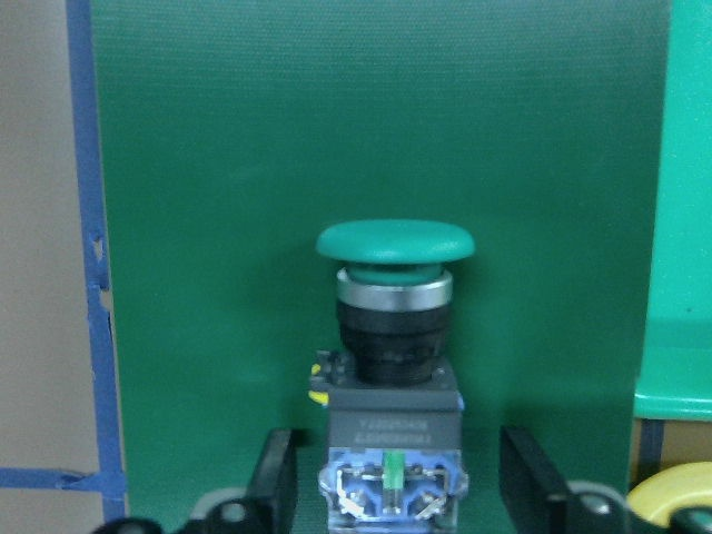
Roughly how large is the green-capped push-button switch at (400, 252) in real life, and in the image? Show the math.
Physical size ≈ 4.1 cm
Edge pixels: (318, 252), (473, 252)
Size in pixels = 473 - 318 = 155 px
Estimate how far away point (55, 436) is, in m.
0.23
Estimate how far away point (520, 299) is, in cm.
14.4
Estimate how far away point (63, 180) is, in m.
0.21
